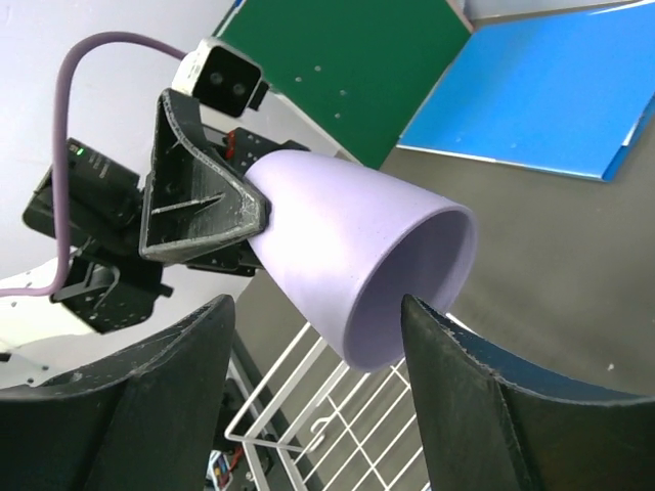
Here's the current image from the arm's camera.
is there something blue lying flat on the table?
yes, there is
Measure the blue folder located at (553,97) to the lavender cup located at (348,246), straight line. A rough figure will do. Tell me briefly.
About 19in, straight-line.
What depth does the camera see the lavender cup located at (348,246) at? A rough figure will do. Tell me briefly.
Maybe 5in.
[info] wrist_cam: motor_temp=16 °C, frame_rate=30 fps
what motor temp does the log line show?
the log shows a motor temp of 16 °C.
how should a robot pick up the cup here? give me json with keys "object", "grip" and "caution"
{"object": "cup", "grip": "close gently around the open rim end", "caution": "don't squeeze hard, and wait for a firm hold before the other gripper lets go"}
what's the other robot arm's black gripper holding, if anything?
a light purple cup
